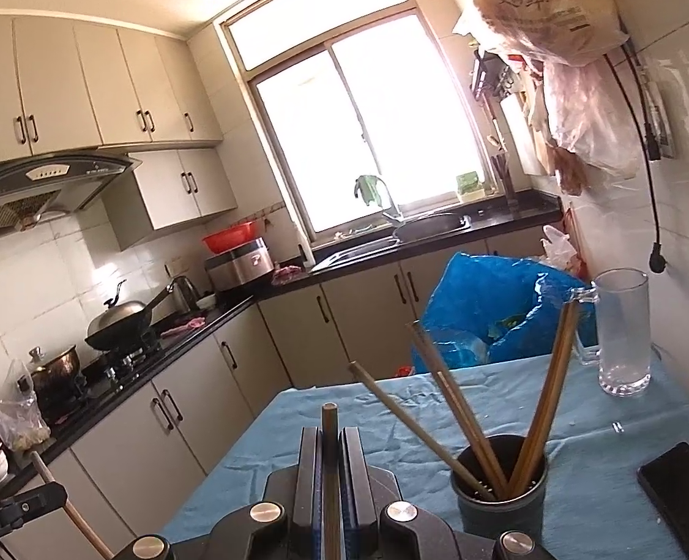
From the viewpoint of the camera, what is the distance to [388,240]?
1.86 meters

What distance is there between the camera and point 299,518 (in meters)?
0.07

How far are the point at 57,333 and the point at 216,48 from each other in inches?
76.89

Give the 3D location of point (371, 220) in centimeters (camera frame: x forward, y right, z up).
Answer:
(222.1, 16.2, 35.5)

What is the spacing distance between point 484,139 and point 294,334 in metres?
1.40

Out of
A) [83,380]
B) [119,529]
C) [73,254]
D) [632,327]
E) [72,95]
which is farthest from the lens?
[73,254]

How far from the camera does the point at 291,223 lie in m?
2.24

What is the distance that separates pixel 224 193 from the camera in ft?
7.25

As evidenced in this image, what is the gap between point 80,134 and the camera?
1207 millimetres

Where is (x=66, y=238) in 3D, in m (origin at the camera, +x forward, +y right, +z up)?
(1.423, -1.301, 0.252)

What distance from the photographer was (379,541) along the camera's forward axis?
65 mm

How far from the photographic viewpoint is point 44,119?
3.419 ft

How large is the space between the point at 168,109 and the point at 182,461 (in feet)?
5.84

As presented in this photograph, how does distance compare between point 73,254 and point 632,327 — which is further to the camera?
point 73,254

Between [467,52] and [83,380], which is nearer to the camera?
[83,380]

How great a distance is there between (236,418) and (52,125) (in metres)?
1.48

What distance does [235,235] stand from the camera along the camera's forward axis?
209.8 centimetres
